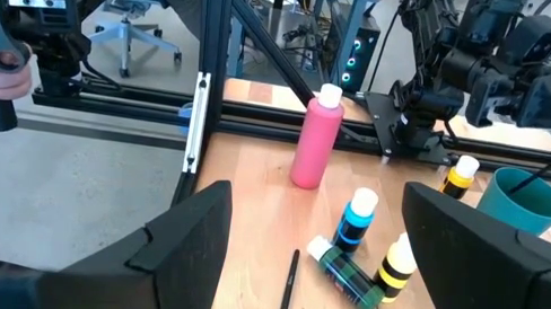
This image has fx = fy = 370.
Prompt: If the gripper shifted slightly left, as seen from its camera, would its distance to the cup at (506, 209) become smaller or larger?
Response: Larger

Prompt: Of the cup at (506, 209) or the pink bottle at (325, 111), which would a left-moving sweep hit last?
Response: The pink bottle

